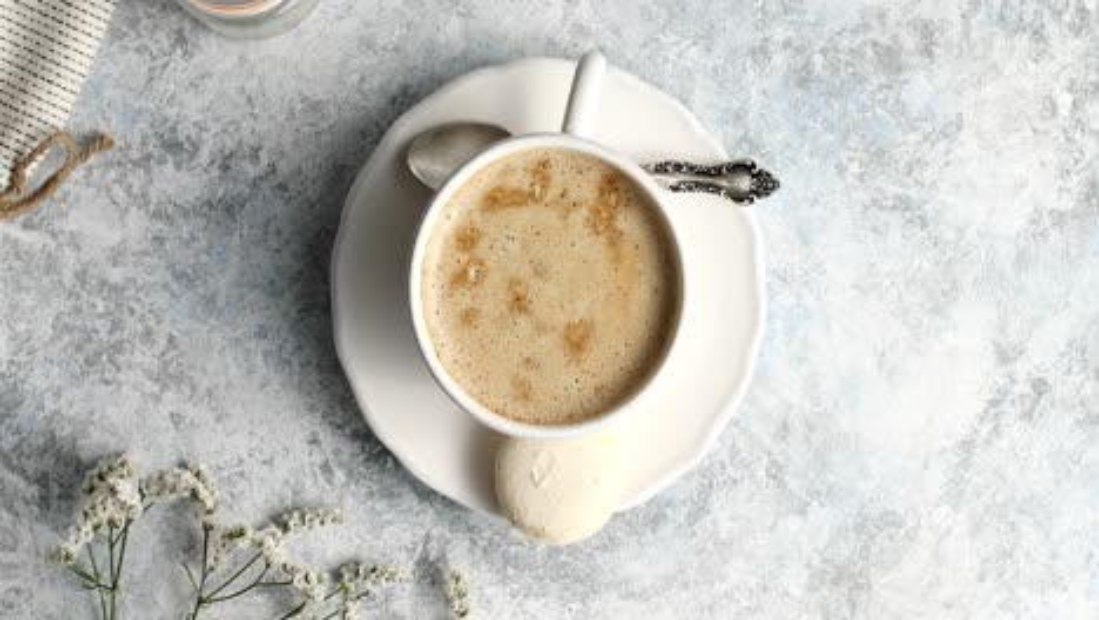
I want to know how far the silver spoon seen at (670,174) is from the camera.
31.1 inches.

How much is the distance from the spoon bowl seen at (449,149) to the white ceramic mug seen at (513,146)?
1.7 inches.

Estimate the real-world distance between the round beige cookie seen at (560,484) and the white saucer seen at (388,304).
3.6 inches.

how far away is the spoon bowl seen at (449,149) from the camera in this shot
31.0 inches.

the camera and the white saucer seen at (388,304) more than 40 inches apart? True or false?
False.

